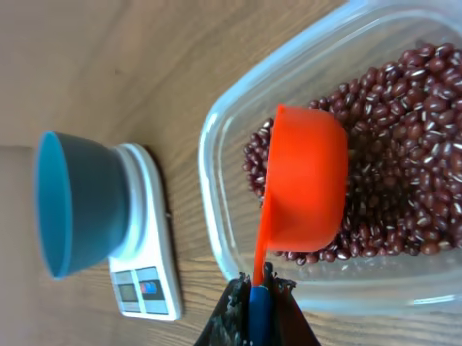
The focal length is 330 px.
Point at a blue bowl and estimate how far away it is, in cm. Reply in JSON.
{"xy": [80, 176], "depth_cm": 31.7}
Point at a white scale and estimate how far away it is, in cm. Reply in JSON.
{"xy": [142, 263], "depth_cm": 38.2}
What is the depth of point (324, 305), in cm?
13.9
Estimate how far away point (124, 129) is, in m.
0.475
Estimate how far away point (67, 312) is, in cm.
71.8
